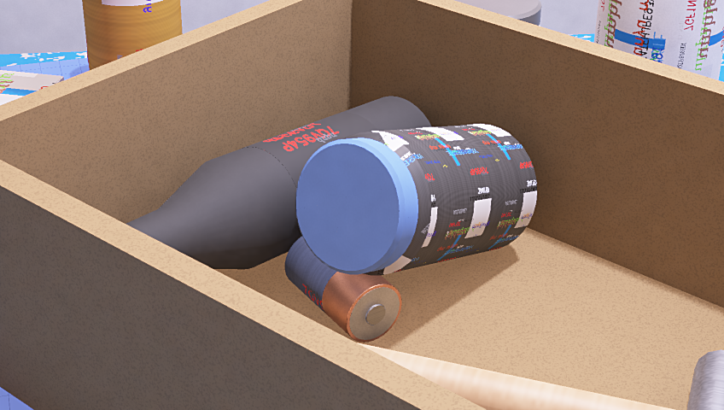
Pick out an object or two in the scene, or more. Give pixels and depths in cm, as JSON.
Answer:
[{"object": "jar", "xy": [414, 197], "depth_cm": 60.0}]

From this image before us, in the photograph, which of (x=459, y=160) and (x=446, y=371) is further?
(x=459, y=160)

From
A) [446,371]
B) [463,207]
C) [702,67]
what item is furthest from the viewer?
[702,67]

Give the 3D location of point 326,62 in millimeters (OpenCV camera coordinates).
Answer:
(-21, -85, 765)

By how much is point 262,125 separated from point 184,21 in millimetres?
545

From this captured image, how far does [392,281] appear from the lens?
0.69 m

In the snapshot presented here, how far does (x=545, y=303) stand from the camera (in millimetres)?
675

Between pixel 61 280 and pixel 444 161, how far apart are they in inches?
7.70

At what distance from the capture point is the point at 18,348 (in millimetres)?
586

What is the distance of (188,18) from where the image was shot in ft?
4.11

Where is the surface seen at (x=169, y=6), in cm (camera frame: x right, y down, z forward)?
(-11.8, -12.1, 78.4)

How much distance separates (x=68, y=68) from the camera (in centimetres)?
93.4

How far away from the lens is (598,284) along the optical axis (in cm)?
69.1

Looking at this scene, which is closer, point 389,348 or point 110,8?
point 389,348

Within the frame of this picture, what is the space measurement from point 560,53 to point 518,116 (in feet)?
0.16

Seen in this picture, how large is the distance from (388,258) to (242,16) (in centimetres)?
18.3

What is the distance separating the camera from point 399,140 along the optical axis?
61.5cm

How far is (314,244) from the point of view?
2.046 ft
